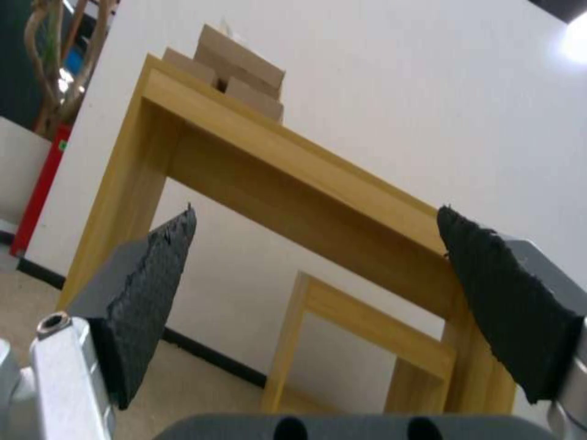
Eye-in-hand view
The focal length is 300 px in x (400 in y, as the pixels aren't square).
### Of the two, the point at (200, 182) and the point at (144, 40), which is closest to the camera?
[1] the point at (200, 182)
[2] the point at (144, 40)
[1] the point at (200, 182)

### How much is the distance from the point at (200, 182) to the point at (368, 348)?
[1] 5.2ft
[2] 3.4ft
[2] 3.4ft

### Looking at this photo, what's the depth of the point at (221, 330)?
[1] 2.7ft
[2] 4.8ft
[2] 4.8ft

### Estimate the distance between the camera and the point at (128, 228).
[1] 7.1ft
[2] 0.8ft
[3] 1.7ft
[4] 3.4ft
[4] 3.4ft

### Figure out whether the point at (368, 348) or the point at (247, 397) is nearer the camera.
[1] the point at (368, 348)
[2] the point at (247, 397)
[2] the point at (247, 397)

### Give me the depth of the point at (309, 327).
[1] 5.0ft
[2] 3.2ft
[1] 5.0ft

